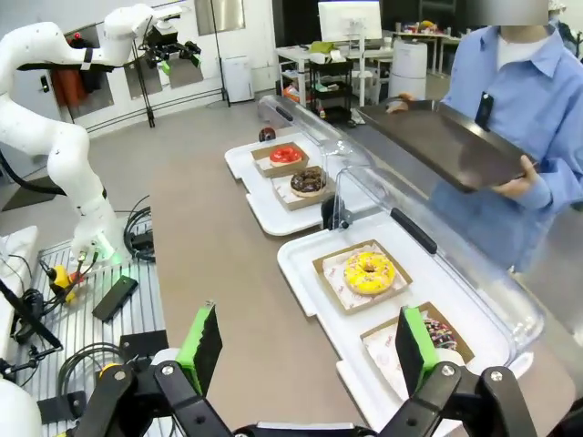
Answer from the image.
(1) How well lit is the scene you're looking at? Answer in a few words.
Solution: Brightly and fairly evenly lit
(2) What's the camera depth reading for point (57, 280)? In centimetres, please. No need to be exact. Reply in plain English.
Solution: Roughly 74 centimetres.
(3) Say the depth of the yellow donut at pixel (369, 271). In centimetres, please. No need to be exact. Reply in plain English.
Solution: I'd say 60 centimetres.
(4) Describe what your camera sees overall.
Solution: My gripper's dark fingers with green edges are at the bottom of the view, above a brownish table with donuts in small boxes on white trays with clear covers. A person on the right is holding a large dark tray, and a white robot arm stands on the left. Behind them is a room with desks and a monitor.
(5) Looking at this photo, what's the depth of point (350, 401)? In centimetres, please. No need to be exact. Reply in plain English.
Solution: About 43 centimetres from the camera.
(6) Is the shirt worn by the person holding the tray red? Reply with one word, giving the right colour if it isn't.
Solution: Blue
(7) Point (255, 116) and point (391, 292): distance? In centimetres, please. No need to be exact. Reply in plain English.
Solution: That's roughly 356 centimetres.
